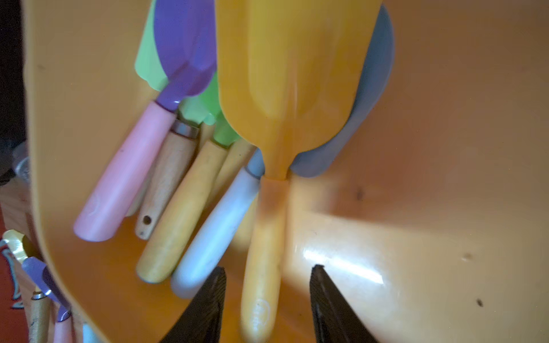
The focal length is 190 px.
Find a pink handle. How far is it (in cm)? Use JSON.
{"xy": [98, 222], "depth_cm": 13.1}
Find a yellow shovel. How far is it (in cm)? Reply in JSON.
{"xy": [292, 47], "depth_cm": 8.9}
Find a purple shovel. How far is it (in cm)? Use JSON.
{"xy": [184, 19], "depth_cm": 11.6}
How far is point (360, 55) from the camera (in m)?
0.082
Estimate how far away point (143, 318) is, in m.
0.121
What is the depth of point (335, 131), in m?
0.097
